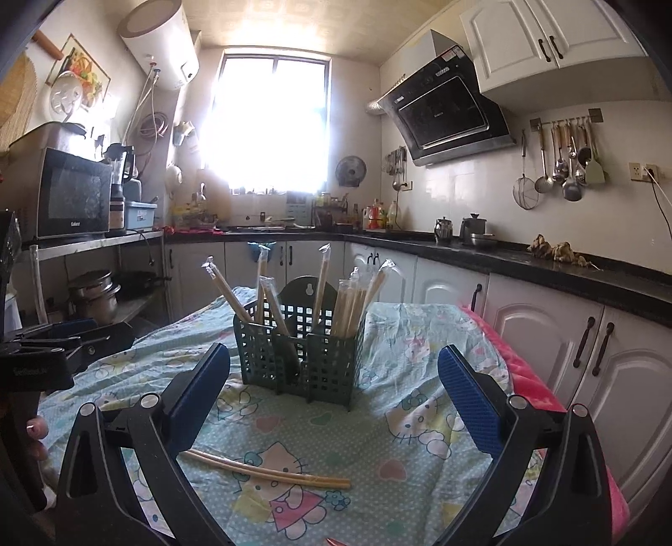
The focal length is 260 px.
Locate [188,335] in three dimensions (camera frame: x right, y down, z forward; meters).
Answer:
(-0.303, 0.123, 0.467)

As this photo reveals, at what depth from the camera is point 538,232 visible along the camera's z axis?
3.008 feet

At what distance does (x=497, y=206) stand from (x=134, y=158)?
6.159 ft

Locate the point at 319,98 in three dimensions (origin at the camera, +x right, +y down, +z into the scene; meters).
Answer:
(-0.140, -1.771, 2.132)

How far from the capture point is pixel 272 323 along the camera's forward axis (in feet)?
1.342

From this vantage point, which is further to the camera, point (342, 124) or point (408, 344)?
point (342, 124)

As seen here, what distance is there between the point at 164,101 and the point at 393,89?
5.672ft

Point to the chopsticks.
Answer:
(268,468)

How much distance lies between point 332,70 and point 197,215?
6.469 feet

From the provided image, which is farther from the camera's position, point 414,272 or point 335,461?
point 414,272

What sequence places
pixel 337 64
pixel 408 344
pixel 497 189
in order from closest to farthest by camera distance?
pixel 408 344
pixel 497 189
pixel 337 64

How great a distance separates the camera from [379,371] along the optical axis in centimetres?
40.6

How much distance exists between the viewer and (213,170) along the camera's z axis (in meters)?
1.887

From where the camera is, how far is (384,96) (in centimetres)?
146.7

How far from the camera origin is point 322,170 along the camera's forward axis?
2.222 m

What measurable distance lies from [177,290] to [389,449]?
167.5 centimetres

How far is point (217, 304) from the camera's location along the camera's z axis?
2.332 feet

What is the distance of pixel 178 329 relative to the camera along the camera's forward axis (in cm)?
51.4
